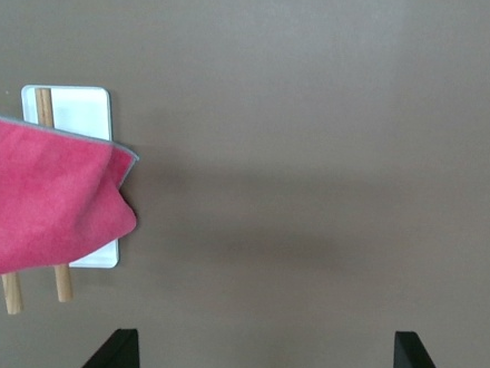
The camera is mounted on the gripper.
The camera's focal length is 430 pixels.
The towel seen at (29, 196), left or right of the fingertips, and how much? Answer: left by 26.7 centimeters
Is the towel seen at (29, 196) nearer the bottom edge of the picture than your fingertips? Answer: no
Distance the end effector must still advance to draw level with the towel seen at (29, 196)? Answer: 28.2 centimeters
